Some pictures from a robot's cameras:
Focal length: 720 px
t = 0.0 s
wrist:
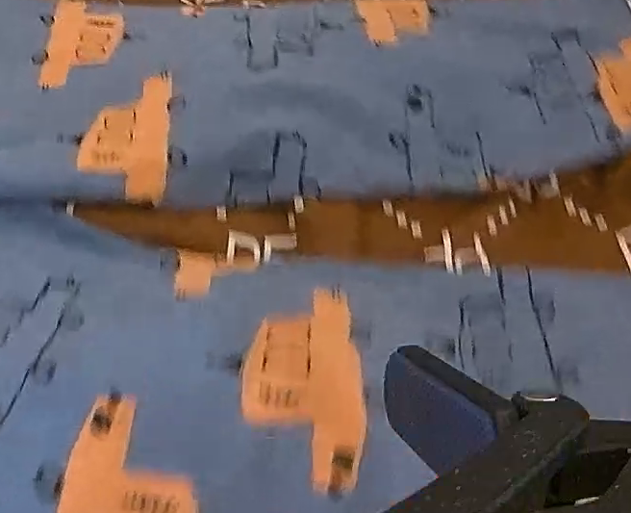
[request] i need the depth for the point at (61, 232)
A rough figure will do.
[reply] 31 cm
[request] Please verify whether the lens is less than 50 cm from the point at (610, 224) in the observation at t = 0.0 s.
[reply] Yes
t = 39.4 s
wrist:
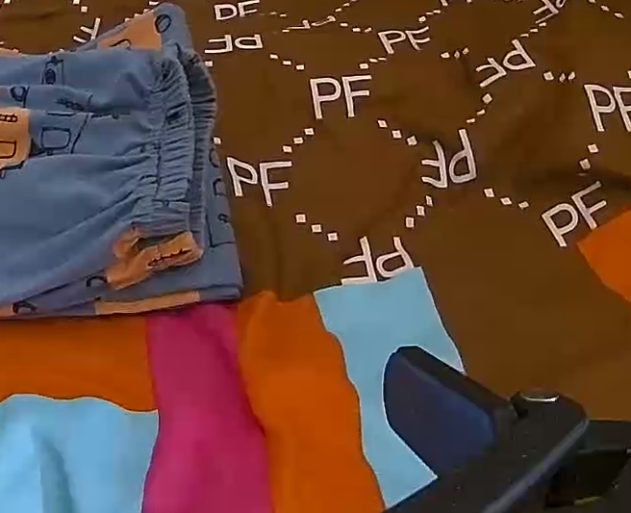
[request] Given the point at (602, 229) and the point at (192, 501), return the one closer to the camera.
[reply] The point at (192, 501)
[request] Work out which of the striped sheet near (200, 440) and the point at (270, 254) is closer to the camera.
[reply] The striped sheet near (200, 440)
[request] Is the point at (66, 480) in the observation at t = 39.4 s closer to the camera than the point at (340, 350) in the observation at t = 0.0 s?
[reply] Yes
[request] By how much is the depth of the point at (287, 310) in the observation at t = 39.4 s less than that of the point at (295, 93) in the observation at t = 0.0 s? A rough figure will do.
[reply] 6 cm
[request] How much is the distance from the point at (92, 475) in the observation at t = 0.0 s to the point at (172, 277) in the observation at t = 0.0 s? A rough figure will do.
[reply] 11 cm
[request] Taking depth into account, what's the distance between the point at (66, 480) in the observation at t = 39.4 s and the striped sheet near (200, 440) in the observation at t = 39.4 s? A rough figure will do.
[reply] 4 cm
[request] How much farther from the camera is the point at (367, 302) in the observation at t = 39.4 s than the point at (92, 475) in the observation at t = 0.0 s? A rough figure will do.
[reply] 9 cm
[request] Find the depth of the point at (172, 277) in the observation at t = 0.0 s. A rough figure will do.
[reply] 30 cm
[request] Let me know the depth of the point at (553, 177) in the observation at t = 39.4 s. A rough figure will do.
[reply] 33 cm
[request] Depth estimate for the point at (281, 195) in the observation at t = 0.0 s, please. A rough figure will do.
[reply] 33 cm
